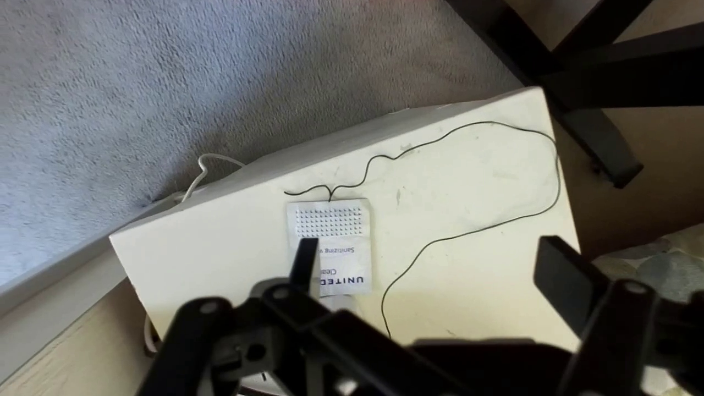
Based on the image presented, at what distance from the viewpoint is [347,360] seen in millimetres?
82

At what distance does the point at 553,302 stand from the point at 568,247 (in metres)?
0.021

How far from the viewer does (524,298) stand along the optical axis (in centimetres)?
34.6

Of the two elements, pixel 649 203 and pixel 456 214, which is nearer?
pixel 456 214

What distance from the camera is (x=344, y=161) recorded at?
12.21 inches

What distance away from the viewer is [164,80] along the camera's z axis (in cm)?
91.1

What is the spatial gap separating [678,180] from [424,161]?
1.073 meters

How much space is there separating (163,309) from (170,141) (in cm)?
70.1

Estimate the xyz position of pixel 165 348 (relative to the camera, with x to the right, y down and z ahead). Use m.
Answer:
(-0.043, 0.034, 0.092)

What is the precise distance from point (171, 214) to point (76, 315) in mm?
114

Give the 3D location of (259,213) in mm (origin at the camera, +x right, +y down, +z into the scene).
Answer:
(-74, 11, 315)

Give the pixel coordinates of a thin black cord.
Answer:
(489, 122)

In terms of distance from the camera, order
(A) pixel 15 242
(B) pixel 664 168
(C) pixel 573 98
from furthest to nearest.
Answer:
(B) pixel 664 168 → (A) pixel 15 242 → (C) pixel 573 98

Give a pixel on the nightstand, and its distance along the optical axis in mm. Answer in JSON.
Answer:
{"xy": [473, 286], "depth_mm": 340}

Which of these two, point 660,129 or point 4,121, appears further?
point 660,129

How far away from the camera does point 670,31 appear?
21.80 inches

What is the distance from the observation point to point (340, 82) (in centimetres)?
94.2

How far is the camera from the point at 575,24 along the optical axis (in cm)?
94.9

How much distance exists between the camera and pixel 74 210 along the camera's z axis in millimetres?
954
